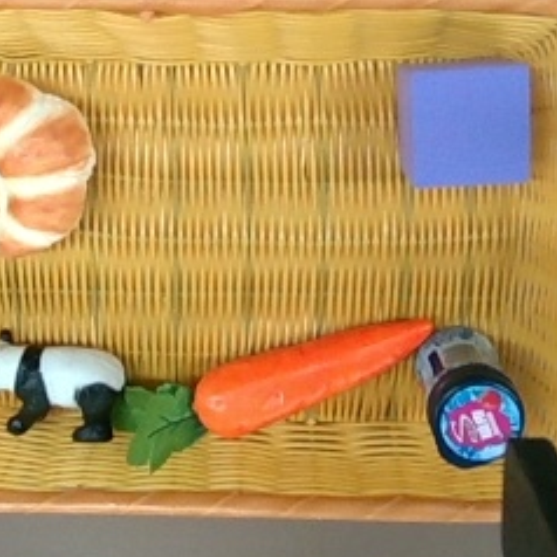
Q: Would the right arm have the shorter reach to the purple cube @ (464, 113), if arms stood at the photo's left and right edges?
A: yes
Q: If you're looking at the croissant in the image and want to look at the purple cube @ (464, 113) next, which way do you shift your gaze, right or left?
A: right
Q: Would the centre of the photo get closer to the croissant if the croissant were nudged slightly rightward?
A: yes
